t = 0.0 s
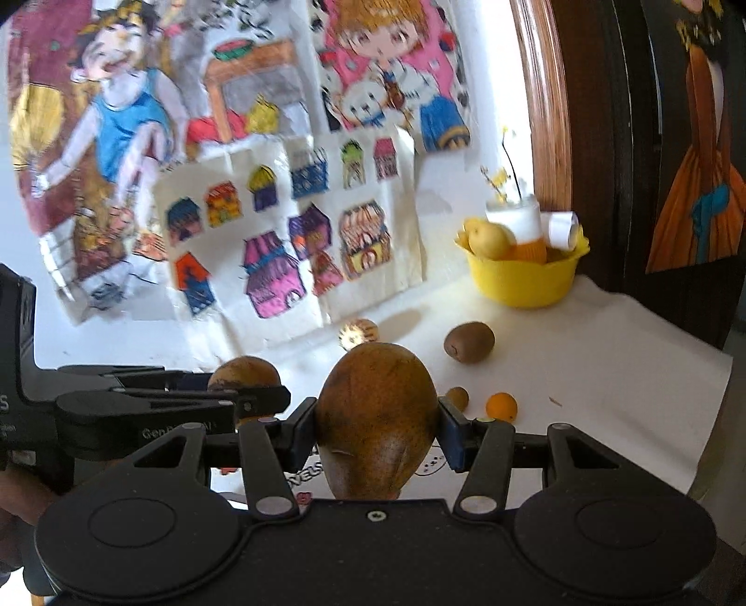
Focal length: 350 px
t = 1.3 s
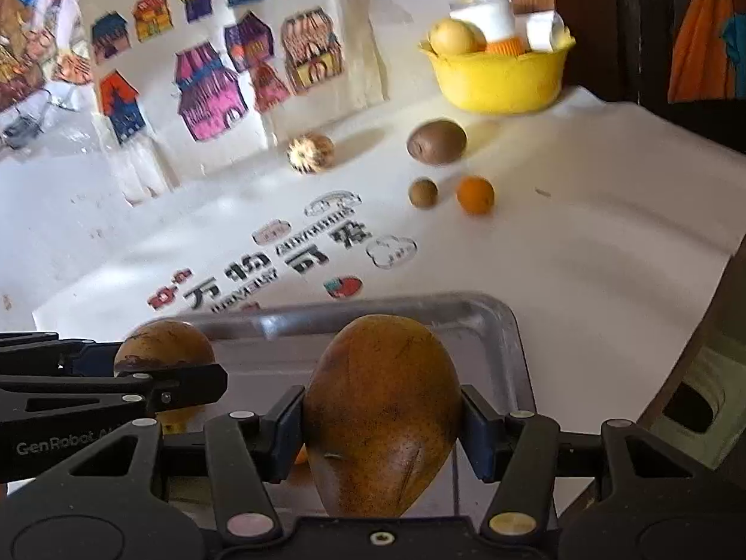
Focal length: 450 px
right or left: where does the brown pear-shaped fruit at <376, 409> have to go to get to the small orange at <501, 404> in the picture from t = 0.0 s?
Right
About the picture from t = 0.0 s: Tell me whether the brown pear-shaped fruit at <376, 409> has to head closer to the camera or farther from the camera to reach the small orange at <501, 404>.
Farther
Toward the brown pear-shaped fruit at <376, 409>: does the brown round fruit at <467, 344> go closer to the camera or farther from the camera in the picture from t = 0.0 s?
Closer
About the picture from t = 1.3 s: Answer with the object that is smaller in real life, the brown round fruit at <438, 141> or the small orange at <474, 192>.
The small orange
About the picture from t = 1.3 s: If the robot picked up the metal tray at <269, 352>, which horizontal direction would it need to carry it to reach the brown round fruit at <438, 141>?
Right
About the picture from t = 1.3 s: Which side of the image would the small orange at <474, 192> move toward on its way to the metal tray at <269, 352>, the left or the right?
Left
